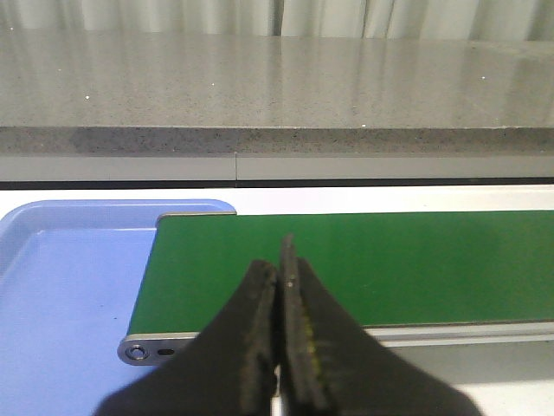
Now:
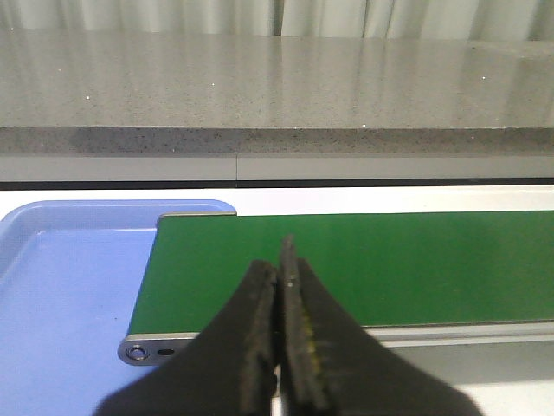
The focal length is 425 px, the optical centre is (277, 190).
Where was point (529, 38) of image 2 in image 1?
[529, 38]
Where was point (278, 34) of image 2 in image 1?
[277, 34]
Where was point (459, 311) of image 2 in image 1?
[459, 311]
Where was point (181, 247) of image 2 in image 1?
[181, 247]
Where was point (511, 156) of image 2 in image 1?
[511, 156]
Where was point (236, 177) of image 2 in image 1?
[236, 176]
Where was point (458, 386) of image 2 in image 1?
[457, 386]
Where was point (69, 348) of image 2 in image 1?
[69, 348]
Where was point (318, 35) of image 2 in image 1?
[317, 35]
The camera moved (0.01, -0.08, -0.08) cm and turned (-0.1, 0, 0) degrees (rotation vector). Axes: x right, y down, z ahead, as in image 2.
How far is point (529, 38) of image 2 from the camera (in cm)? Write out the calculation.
Same point in image 1: (529, 38)
Lens distortion: small
Without the rotation = (529, 38) rotated by (0.1, 0, 0) degrees = (529, 37)
Shift in y = 37 - 38 = -1 px, too small to triangulate
Depth by eye ~ 119.8 cm
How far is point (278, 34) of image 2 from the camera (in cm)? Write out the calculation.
Same point in image 1: (277, 34)
Lens distortion: small
Without the rotation = (277, 34) rotated by (0.1, 0, 0) degrees = (277, 33)
Shift in x = 277 - 278 = -1 px, too small to triangulate
Depth by eye ~ 111.2 cm
